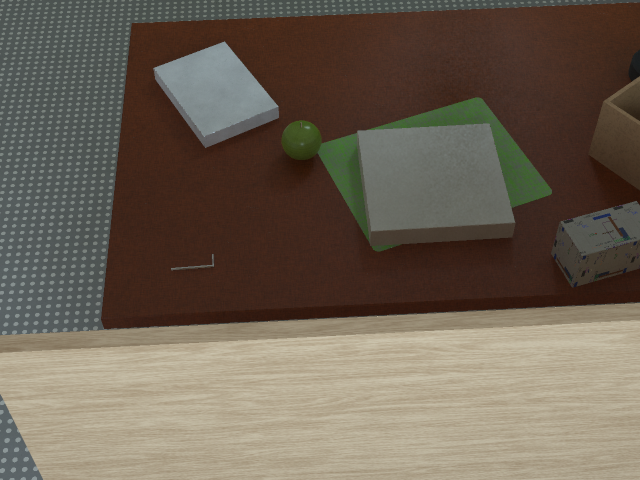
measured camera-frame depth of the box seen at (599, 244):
1.4 meters
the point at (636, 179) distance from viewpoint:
1.6 meters
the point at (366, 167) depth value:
1.6 meters
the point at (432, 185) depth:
1.6 meters
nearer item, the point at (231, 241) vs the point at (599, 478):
The point at (599, 478)
